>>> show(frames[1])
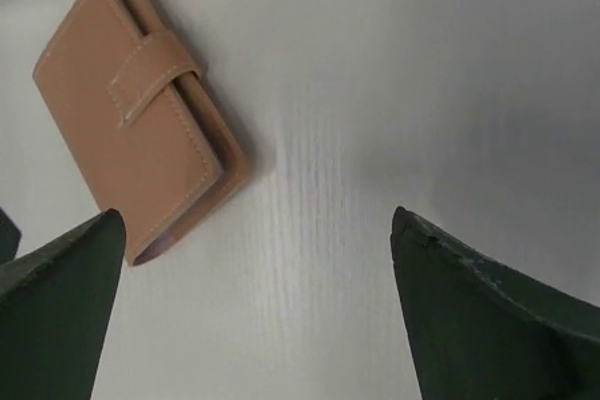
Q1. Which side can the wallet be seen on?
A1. Left

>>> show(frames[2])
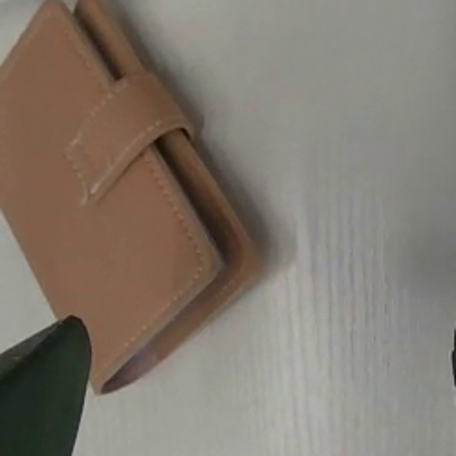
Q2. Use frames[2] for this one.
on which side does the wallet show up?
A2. Left

